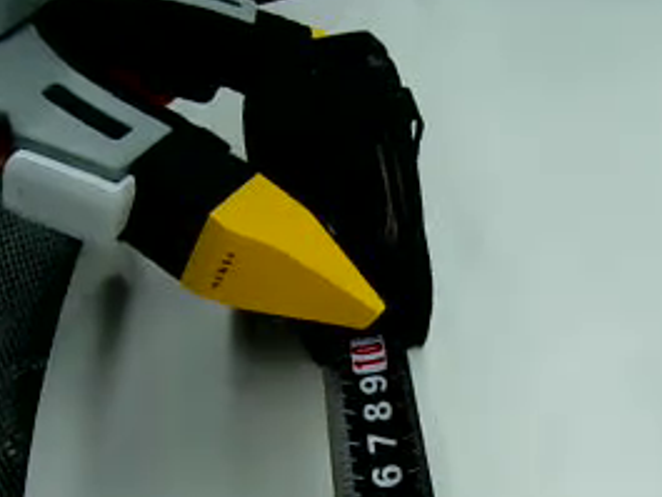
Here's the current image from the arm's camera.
Question: What's the distance from my viewpoint to the surface at (438, 465)?
A: 13 cm
B: 8 cm
C: 38 cm
D: 23 cm
Answer: A

Question: The surface at (291, 400) is how far from the camera?
A: 29 cm
B: 16 cm
C: 9 cm
D: 52 cm
Answer: B

Question: Say the depth of the surface at (28, 151).
A: 22 cm
B: 11 cm
Answer: B

Question: What is the depth value of the surface at (458, 278)?
A: 9 cm
B: 18 cm
C: 34 cm
Answer: B

Question: the depth at the surface at (435, 348)?
A: 43 cm
B: 26 cm
C: 16 cm
D: 10 cm
Answer: C

Question: From the surface at (291, 400), how far is the surface at (28, 151)?
A: 2 cm
B: 11 cm
C: 6 cm
D: 4 cm
Answer: B

